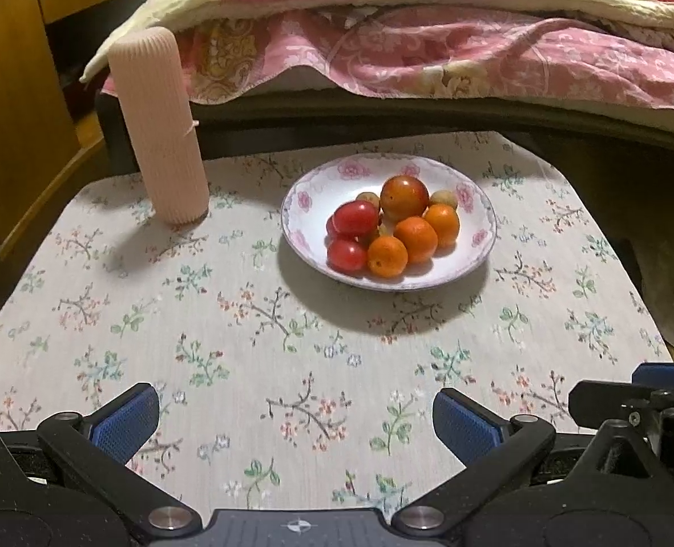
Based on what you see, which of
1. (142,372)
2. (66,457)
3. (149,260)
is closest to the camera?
(66,457)

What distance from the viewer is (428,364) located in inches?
11.32

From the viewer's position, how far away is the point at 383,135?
1.414ft

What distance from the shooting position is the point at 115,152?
41.3 centimetres

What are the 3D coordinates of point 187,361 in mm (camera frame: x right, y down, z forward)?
(-107, 63, 289)

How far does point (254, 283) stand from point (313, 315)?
0.196 feet

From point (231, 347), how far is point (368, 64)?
29.4cm

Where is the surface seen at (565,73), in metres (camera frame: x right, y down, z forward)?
(0.255, -0.219, 0.383)

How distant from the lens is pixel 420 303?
0.325 m

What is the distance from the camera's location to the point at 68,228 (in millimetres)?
396

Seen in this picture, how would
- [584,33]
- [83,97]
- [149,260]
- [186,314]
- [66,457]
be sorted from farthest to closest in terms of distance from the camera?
1. [83,97]
2. [584,33]
3. [149,260]
4. [186,314]
5. [66,457]

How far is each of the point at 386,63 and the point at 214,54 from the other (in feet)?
0.557

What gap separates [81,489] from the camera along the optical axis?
0.209 ft

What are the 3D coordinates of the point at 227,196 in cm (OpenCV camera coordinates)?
(-11.3, -8.1, 43.0)

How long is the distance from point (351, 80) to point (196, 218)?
0.203 metres

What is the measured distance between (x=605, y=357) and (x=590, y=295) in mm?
64

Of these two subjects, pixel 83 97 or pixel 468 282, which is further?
pixel 83 97

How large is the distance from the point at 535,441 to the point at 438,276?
0.256 metres

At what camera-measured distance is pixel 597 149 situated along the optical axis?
439mm

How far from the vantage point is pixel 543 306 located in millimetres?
317

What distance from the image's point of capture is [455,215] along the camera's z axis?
0.344 m

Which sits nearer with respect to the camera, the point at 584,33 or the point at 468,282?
the point at 468,282
